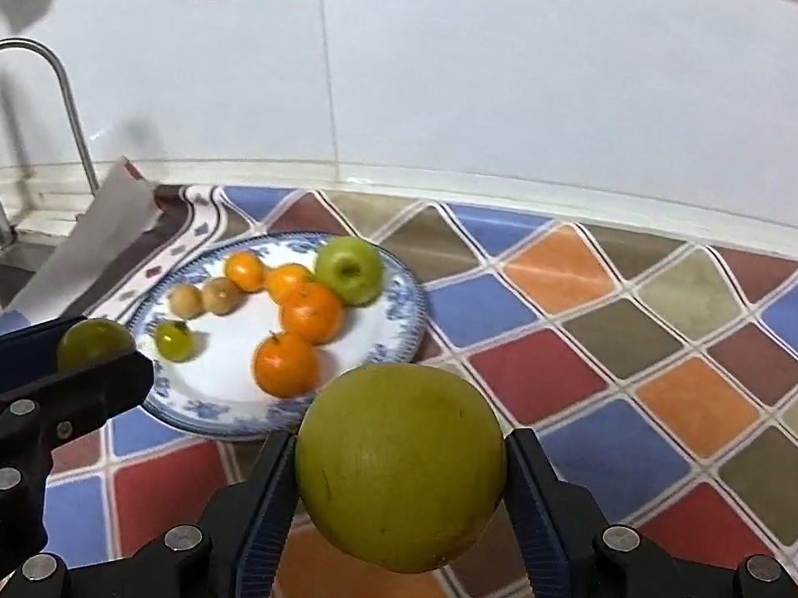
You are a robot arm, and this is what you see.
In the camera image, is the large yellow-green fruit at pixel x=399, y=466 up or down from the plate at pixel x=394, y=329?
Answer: down
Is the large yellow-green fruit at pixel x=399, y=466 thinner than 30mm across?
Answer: nope
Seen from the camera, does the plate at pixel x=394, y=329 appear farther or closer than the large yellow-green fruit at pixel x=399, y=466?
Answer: farther
